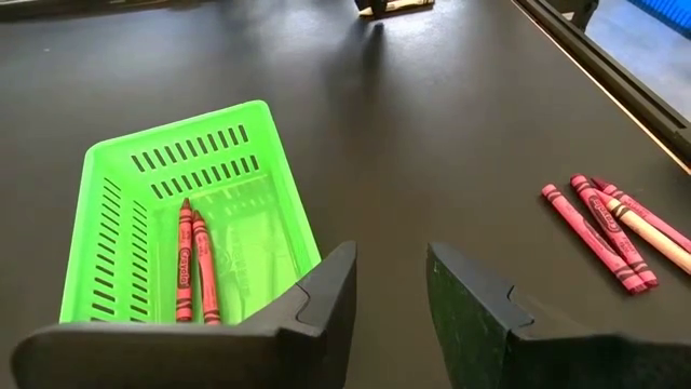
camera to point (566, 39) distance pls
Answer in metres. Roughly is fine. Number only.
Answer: 0.36
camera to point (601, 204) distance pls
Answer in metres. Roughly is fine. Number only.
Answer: 0.22
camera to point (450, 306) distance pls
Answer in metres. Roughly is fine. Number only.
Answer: 0.08
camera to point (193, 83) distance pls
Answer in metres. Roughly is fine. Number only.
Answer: 0.35
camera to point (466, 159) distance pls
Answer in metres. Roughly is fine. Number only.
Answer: 0.27
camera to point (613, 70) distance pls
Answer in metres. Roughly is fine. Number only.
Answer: 0.32
